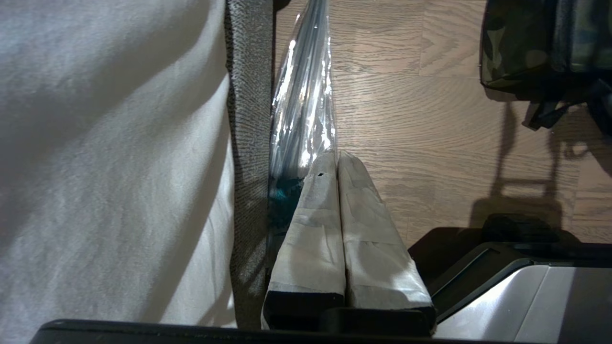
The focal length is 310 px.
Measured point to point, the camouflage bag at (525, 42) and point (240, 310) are 0.513m apart.
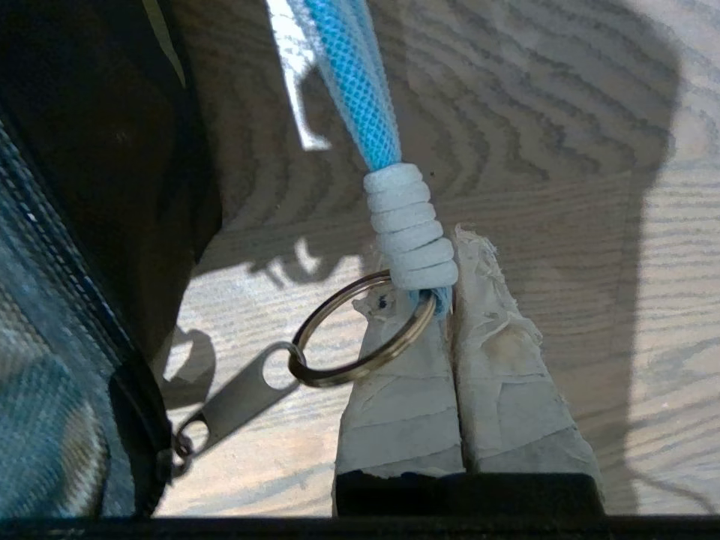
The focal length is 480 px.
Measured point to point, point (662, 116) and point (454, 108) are 0.112m apart.
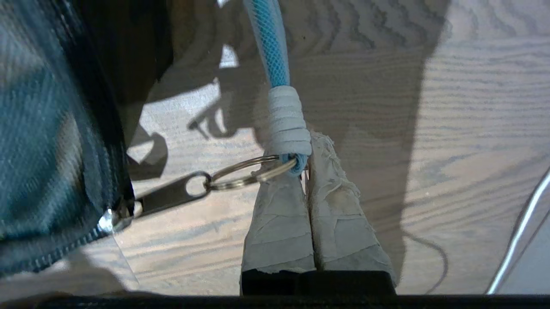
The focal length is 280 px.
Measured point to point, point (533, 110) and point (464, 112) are 0.089m apart.
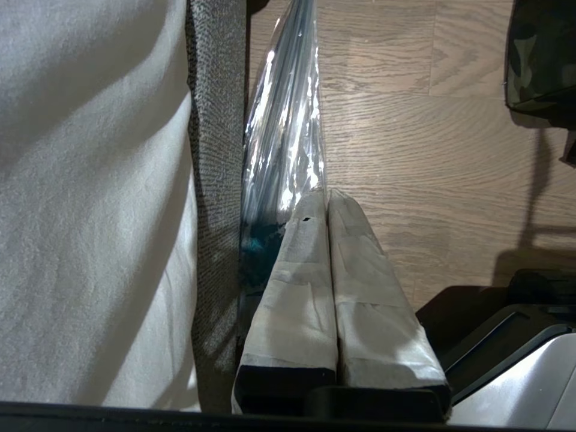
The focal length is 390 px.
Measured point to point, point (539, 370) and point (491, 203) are 0.309m apart.
